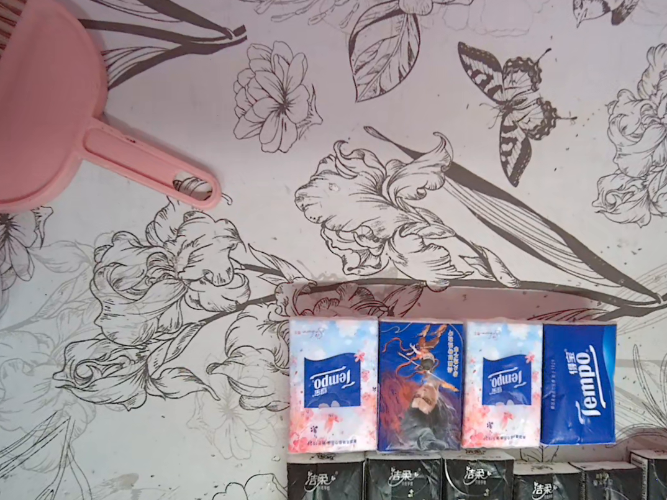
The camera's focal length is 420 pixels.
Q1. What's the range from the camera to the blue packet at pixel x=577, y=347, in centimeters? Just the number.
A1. 26.5

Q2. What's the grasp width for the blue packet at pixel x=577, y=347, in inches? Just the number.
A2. 1.8

